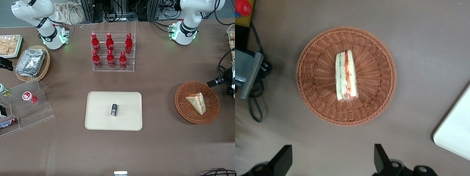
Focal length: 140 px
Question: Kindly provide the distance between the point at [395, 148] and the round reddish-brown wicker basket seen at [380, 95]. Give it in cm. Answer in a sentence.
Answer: The vector from the point at [395, 148] to the round reddish-brown wicker basket seen at [380, 95] has a length of 22.6cm.

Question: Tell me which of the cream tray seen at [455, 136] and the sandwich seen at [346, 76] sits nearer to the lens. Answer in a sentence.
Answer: In this photo, of the cream tray seen at [455, 136] and the sandwich seen at [346, 76], the one closer to the camera is the sandwich.

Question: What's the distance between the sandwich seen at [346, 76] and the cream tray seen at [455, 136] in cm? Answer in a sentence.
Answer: The cream tray seen at [455, 136] lies at a distance from the sandwich seen at [346, 76] of about 44.3cm.

